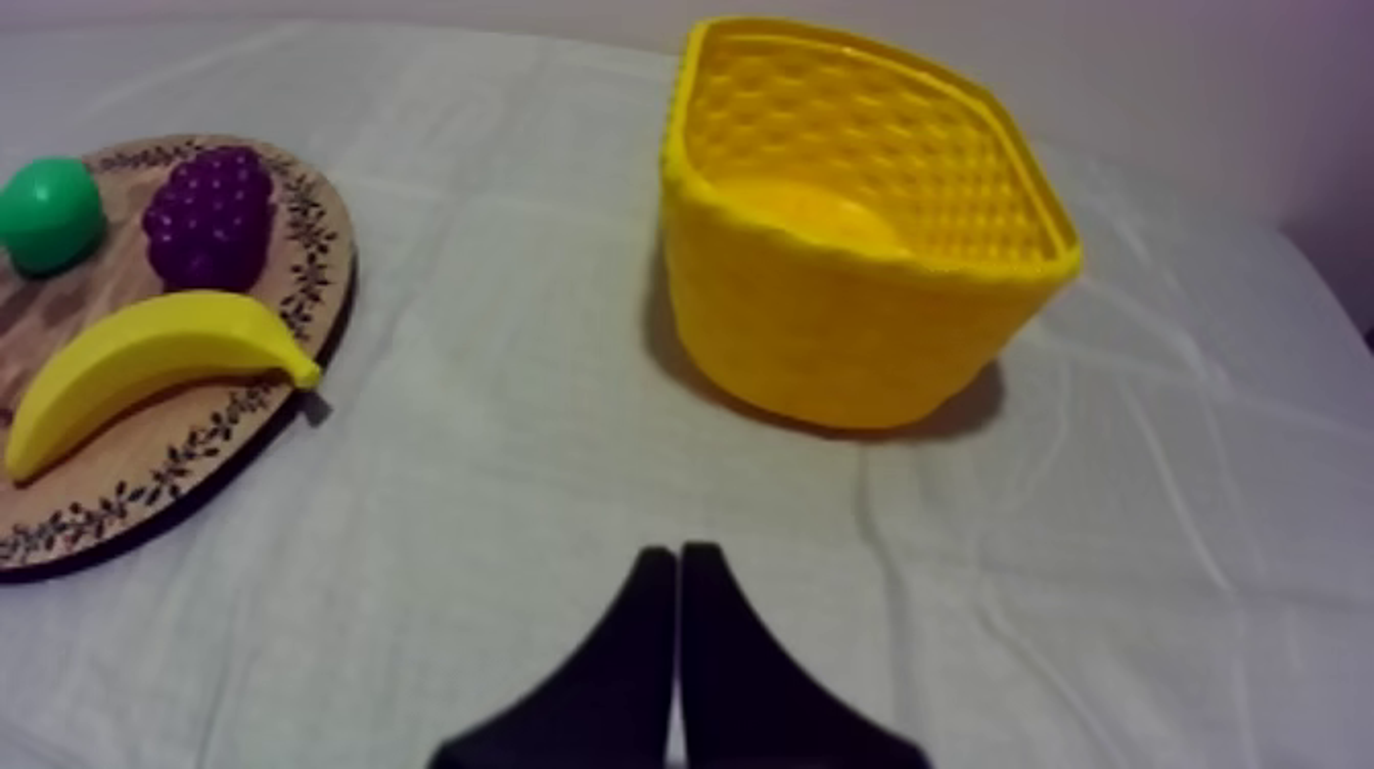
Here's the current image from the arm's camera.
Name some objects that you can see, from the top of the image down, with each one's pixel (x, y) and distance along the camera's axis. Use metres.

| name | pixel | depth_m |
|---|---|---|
| green toy fruit | [52, 215] | 0.301 |
| purple toy grapes | [209, 225] | 0.299 |
| yellow basket | [855, 228] | 0.463 |
| yellow toy banana | [142, 350] | 0.263 |
| round wooden plate | [160, 459] | 0.259 |

